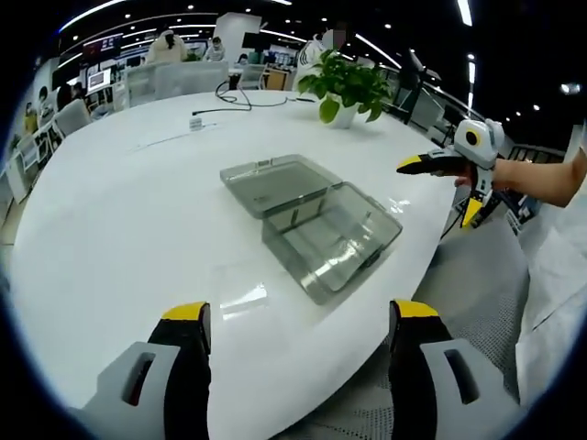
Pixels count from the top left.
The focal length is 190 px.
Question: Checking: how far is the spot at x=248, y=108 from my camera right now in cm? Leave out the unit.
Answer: 64.1

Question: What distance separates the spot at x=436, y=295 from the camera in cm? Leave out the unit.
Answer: 21.5

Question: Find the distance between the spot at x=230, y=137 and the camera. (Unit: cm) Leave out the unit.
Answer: 43.2

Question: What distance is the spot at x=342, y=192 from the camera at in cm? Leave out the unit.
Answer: 30.9

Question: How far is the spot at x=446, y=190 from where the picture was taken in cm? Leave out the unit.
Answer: 56.2

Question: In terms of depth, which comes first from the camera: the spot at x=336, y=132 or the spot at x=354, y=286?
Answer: spot at x=354, y=286

